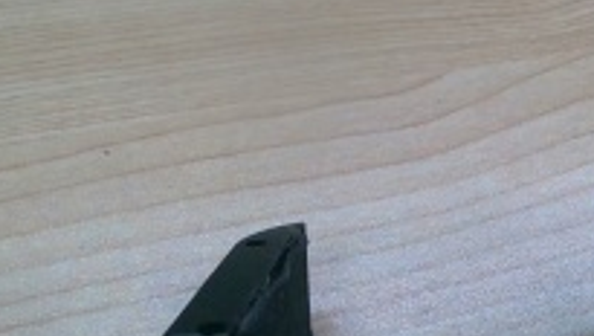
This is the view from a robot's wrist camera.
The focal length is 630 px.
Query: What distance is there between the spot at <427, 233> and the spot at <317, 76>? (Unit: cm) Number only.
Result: 5
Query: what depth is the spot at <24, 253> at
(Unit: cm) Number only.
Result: 13
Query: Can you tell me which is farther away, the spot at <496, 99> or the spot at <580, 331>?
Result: spot at <496, 99>
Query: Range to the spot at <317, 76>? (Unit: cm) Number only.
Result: 15
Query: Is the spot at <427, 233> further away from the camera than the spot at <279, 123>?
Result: no
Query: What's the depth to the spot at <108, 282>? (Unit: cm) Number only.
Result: 12
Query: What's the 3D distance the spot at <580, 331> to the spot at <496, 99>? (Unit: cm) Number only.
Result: 6
